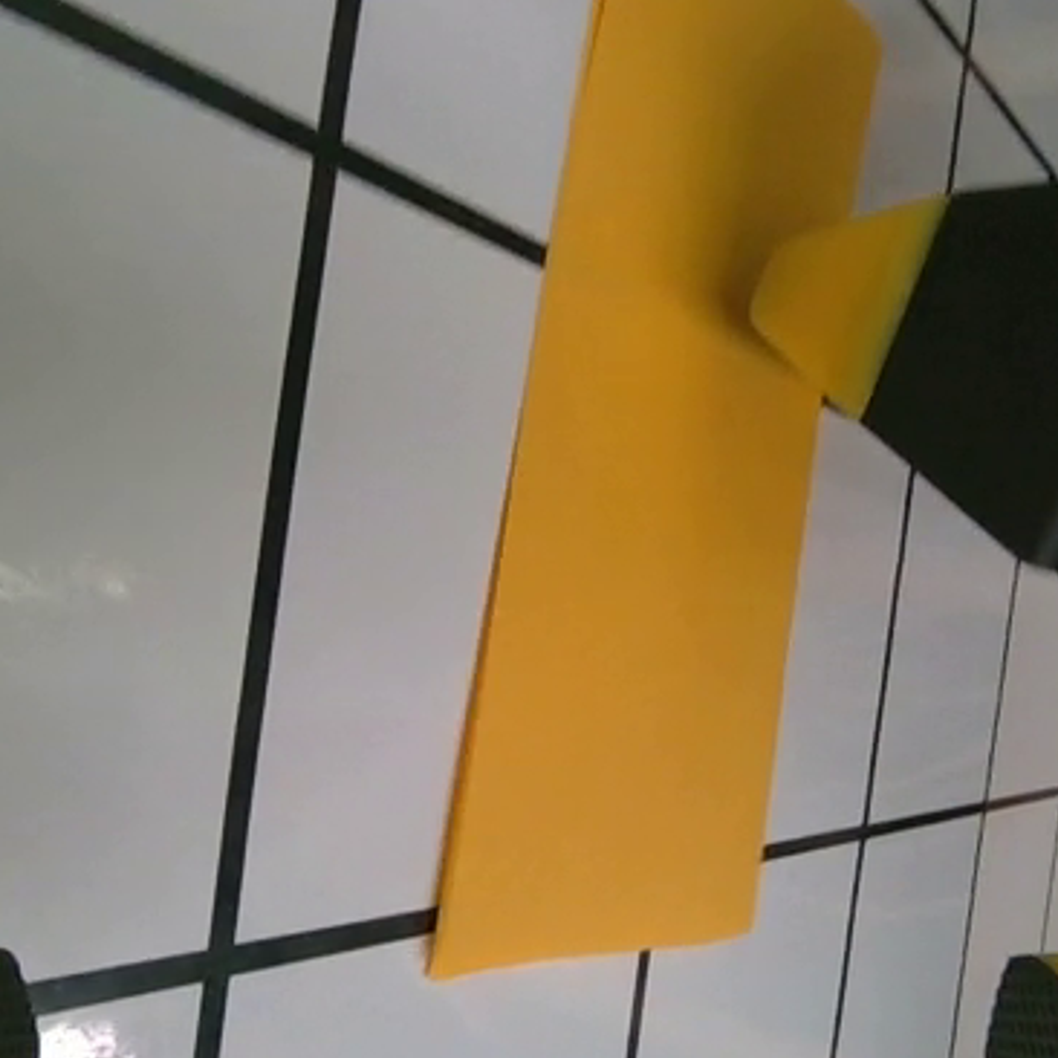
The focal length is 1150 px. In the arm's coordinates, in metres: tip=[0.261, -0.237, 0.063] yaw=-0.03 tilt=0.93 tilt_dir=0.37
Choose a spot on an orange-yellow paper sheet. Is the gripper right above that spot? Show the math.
Orange-yellow paper sheet: pixel (620, 747)
Going straight down, the gripper lands at: (129, 850)
Offset right in the picture ≈ 0.096 m
Offset up in the picture ≈ -0.010 m (measured parallel to the ground, though from here the point appears above the landing spot)
Picture right, in the arm's axes = (cos(yaw), sin(yaw)) = (cos(-0.03), sin(-0.03)) = (1.000, -0.030)
Picture up, in the arm's axes = (-sin(yaw), cos(yaw)) = (0.030, 1.000)
Move = offset right · picture right + offset up · picture up = 0.096 · (1.000, -0.030) + (-0.010) · (0.030, 1.000) = (0.096, -0.013) m
Target = tip + move = (0.261, -0.237) + (0.096, -0.013) = (0.357, -0.250) m
Length of the move = √(0.096² + (-0.013)²) = 0.097 m
Lined up (within 0.02 m)? 0.097 ≥ 0.02, so no
